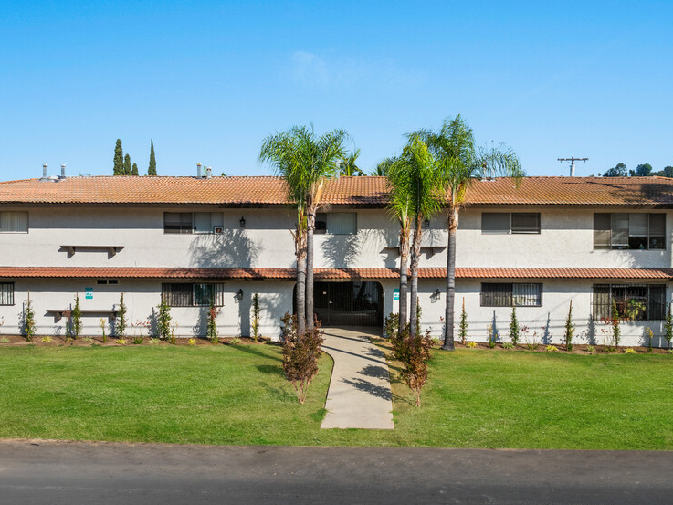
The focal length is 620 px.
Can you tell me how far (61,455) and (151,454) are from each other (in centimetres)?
149

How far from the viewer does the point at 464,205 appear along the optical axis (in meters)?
21.4

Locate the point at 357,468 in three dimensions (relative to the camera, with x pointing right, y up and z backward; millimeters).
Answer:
(345, -3509, -10033)

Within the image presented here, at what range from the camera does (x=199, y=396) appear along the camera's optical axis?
1398 cm

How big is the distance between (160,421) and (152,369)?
4.70m

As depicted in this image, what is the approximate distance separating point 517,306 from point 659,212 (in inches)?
242

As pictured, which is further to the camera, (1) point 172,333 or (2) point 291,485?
(1) point 172,333

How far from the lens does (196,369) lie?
54.7 ft

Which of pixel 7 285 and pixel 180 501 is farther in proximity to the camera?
pixel 7 285

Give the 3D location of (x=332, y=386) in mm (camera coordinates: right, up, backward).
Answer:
(-85, -3303, -15186)

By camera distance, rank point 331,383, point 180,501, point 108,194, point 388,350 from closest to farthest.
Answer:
point 180,501 < point 331,383 < point 388,350 < point 108,194

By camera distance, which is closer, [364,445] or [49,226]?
[364,445]

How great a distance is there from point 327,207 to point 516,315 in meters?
7.63

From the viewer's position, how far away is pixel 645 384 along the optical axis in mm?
15545

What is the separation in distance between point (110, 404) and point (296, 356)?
4071mm

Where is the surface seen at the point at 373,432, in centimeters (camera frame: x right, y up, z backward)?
(73, -349, -1195)

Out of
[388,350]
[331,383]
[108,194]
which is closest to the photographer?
[331,383]

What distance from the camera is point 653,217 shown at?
21769mm

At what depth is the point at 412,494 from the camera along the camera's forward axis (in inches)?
350

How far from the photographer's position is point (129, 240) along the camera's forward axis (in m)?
22.4

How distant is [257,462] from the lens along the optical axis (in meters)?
10.2

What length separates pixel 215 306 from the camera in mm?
22102

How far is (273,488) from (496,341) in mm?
14096
